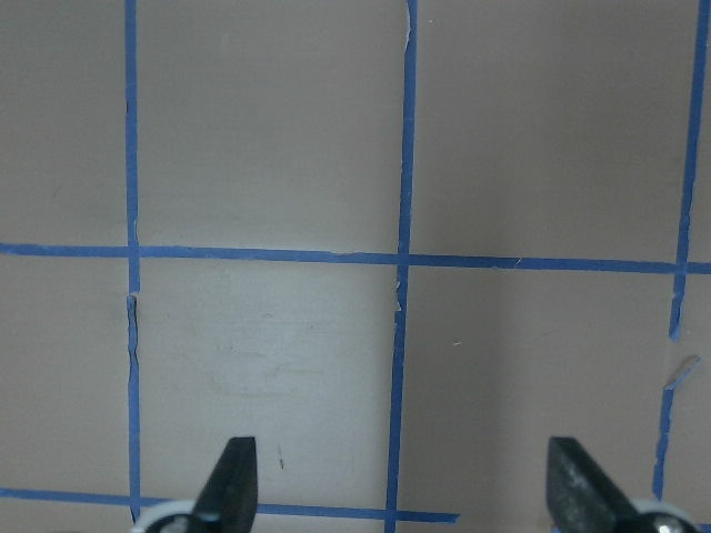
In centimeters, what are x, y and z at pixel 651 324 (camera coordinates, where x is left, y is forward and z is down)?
(-25.9, 45.4, 5.0)

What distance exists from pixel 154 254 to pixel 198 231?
4.5 cm

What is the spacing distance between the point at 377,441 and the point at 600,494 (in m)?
0.377

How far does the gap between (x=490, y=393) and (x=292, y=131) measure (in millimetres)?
292

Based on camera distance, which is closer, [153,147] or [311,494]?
[153,147]

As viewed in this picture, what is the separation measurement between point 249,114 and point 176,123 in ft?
0.213

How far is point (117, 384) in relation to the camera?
47.6 cm

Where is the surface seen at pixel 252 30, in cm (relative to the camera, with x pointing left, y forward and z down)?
(9.0, 43.9, -20.3)

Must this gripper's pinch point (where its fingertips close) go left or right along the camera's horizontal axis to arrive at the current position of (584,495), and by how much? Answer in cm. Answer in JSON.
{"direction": "right", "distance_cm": 4.1}

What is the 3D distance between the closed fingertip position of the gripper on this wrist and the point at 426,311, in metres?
0.304

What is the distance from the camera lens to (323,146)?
448 millimetres

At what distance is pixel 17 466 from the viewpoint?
0.488 m

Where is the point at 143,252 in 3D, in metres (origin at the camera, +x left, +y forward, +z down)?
(0.193, 0.463, -0.014)

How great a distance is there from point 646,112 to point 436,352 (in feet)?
0.895

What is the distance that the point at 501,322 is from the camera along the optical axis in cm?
45.9

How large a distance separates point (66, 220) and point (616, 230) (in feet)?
1.595

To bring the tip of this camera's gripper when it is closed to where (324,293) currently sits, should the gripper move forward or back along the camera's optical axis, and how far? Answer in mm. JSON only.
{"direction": "forward", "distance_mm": 301}

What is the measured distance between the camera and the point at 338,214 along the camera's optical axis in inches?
17.86

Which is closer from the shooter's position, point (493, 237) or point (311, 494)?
point (493, 237)

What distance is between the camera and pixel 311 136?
44.7cm

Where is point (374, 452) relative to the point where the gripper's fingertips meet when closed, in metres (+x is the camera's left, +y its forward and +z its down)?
(-0.003, 0.315, 0.112)

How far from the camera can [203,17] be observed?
17.30 inches

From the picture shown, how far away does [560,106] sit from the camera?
17.24 inches

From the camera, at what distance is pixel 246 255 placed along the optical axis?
460 mm
